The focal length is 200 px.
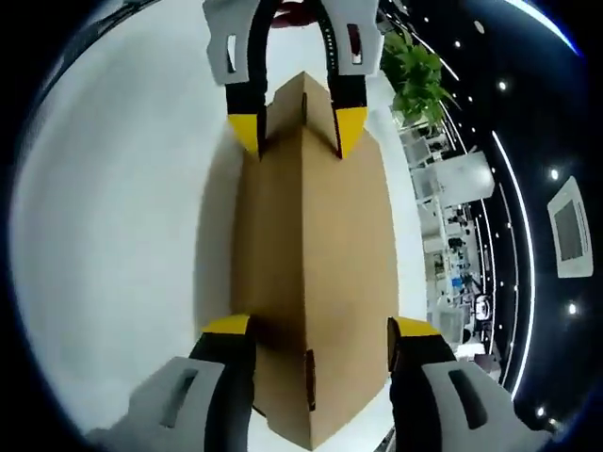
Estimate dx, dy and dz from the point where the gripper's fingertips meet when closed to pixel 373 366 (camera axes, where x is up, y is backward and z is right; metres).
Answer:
(-0.057, -0.001, 0.036)

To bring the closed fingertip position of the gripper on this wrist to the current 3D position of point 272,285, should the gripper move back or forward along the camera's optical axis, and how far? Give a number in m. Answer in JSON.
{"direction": "back", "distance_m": 0.019}

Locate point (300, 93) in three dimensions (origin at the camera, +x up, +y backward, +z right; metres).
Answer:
(0.112, -0.135, -0.013)

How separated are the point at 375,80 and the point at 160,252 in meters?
0.69

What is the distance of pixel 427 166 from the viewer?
264.5cm

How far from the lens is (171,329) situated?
10.5 centimetres

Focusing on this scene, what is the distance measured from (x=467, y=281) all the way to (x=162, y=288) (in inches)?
253.28

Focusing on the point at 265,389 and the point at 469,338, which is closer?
the point at 265,389

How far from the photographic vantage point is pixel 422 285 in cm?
72.8

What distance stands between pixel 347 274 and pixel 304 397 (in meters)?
0.08

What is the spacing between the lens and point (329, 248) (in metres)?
0.12

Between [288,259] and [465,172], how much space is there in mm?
5929

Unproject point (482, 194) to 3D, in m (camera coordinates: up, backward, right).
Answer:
(0.954, -3.939, 4.579)

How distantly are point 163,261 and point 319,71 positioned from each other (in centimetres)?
52.5

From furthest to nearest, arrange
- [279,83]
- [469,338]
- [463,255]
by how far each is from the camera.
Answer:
1. [463,255]
2. [469,338]
3. [279,83]

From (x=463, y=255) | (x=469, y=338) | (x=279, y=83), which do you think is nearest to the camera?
(x=279, y=83)

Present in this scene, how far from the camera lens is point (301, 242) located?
101 millimetres

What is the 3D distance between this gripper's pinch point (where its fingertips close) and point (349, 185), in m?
0.09

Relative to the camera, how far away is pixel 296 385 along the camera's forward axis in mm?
83

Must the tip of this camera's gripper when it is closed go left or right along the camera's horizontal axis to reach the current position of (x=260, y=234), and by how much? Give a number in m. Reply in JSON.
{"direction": "left", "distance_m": 0.047}

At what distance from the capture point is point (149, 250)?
0.11 meters

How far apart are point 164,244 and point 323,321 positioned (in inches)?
4.91

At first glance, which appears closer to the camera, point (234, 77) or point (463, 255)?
point (234, 77)

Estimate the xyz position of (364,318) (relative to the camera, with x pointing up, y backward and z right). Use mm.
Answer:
(-65, -130, 35)

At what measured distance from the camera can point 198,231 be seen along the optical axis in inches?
5.54

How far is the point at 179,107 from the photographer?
0.13 metres

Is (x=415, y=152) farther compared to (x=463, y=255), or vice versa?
(x=463, y=255)
